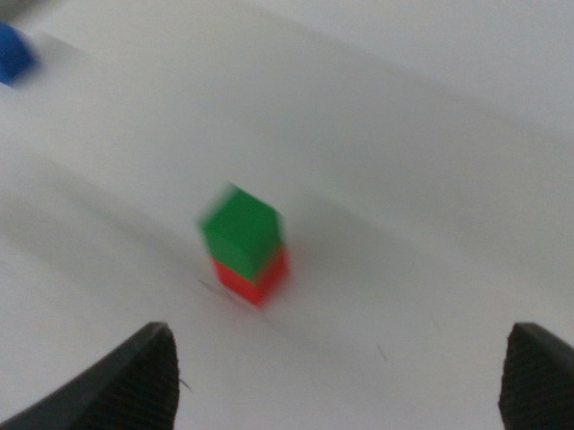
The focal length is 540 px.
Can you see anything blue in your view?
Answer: Yes, there is a blue object at the upper left.
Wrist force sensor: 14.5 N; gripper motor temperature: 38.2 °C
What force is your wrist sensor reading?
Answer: My wrist force sensor is reading 14.5 N.
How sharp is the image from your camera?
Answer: Blurry, with soft edges.
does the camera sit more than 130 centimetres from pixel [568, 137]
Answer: No
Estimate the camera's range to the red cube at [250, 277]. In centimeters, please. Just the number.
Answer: 47.7
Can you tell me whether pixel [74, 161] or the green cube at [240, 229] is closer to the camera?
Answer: green cube at [240, 229]
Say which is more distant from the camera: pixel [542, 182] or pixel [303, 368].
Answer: pixel [542, 182]
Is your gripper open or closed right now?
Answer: It is open.
